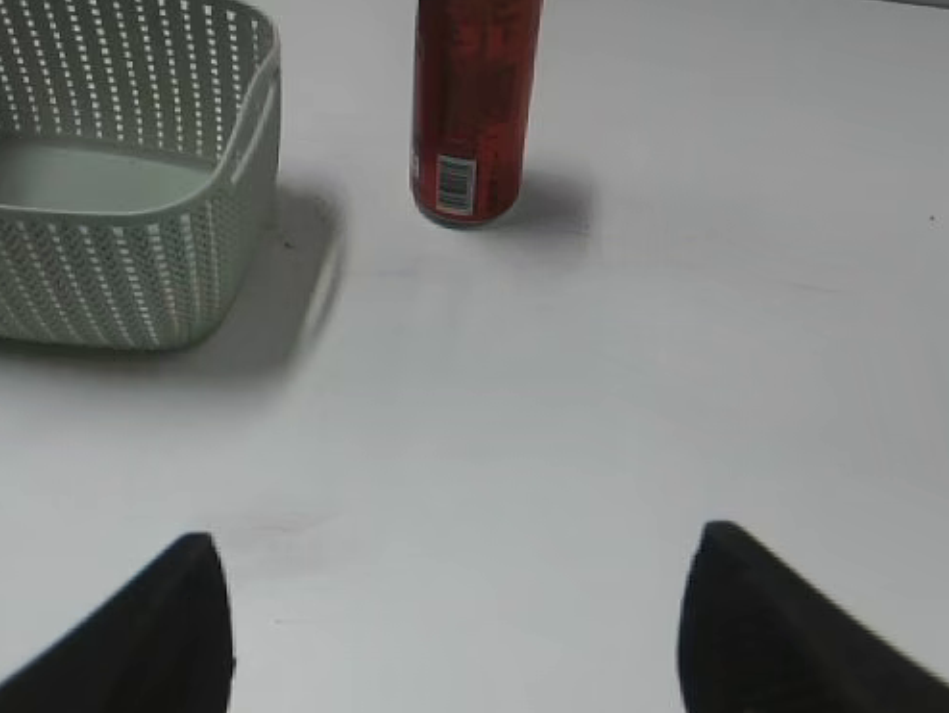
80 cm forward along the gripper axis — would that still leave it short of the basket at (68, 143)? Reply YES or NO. NO
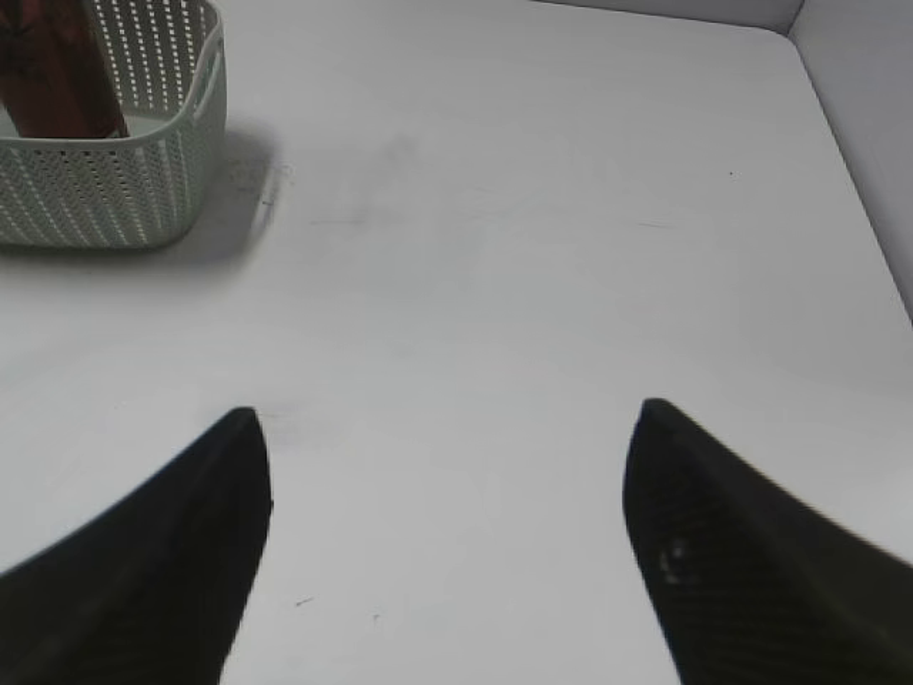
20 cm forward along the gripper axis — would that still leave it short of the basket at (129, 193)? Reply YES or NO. YES
